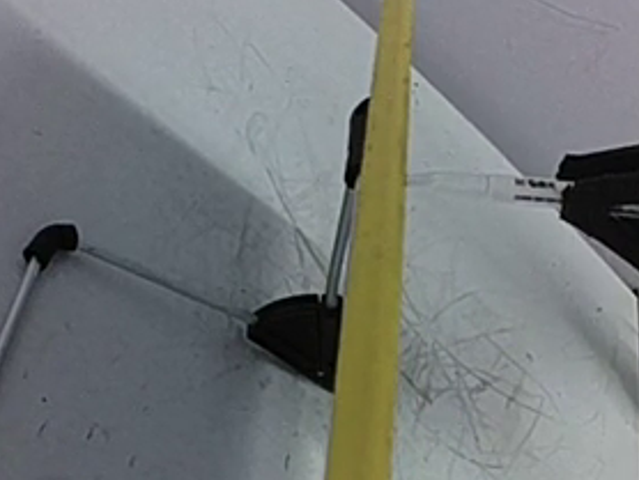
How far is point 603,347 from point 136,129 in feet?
1.30

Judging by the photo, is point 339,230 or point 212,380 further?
point 339,230

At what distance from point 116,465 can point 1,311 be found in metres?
0.07

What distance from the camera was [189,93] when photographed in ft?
1.41

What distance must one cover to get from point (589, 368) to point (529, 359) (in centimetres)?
7.9

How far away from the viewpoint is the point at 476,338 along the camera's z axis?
0.47 metres

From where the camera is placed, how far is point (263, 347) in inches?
13.64

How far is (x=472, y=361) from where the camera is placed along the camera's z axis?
44.9cm

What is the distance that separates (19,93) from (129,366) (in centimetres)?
14.4

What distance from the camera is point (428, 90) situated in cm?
65.6

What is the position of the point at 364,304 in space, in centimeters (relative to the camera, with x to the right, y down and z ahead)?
(0.5, 0.7, 8.2)

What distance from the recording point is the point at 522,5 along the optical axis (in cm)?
63.8

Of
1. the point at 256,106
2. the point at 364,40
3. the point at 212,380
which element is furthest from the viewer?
the point at 364,40

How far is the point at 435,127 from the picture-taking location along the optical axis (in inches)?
24.32

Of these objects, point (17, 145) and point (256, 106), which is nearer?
point (17, 145)

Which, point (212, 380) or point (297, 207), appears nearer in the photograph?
point (212, 380)

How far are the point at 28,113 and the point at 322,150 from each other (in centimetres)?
19.6

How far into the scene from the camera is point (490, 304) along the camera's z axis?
1.658 feet

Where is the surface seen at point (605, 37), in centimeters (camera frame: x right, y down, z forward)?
(24.4, -17.6, 62.7)

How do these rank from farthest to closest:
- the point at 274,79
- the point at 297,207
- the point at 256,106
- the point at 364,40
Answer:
1. the point at 364,40
2. the point at 274,79
3. the point at 256,106
4. the point at 297,207

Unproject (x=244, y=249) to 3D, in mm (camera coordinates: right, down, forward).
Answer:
(-36, 4, 380)

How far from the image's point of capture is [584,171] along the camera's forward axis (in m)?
0.27

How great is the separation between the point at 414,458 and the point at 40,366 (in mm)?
188
